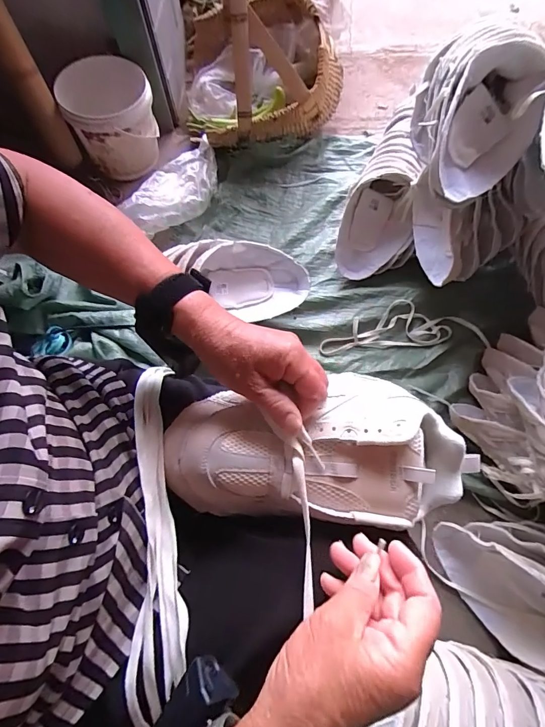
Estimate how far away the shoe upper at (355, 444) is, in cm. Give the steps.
Edges: (163, 435), (478, 461)
Physical size ≈ 27.9 cm
Size in pixels = √((478 - 163)² + (461 - 435)²) = 316 px
Focal length ≈ 380 px
Depth = focal length · physical size / size in pixels = 380 · 27.9 / 316 = 33.6 cm
